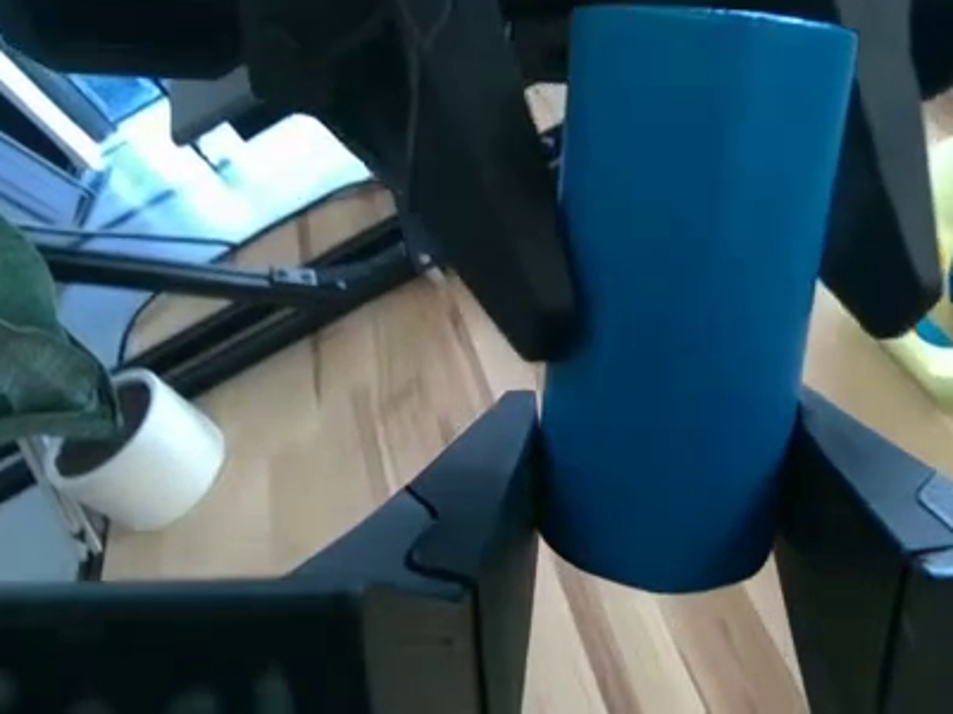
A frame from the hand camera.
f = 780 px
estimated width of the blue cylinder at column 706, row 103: 25 mm.
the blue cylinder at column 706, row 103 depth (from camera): 74 mm.
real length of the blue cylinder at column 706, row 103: 61 mm.
